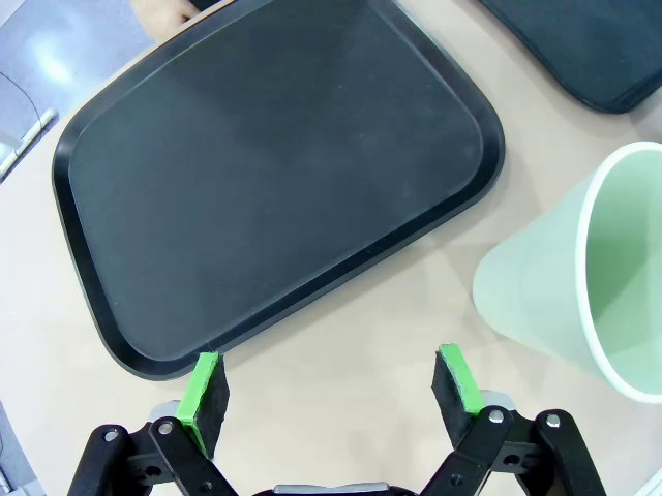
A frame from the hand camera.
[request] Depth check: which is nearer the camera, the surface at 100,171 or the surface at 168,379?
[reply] That's the surface at 168,379.
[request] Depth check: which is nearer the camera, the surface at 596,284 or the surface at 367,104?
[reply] The surface at 596,284 sits closer.
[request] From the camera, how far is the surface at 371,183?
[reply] It's 0.254 m away.
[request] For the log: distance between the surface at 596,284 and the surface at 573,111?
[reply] Roughly 0.159 m in a straight line.
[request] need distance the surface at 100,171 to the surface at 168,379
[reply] Best guess: 0.189 m.
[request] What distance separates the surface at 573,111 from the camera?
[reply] Depth: 0.249 m.
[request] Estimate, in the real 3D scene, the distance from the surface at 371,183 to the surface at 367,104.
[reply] Estimated: 0.063 m.
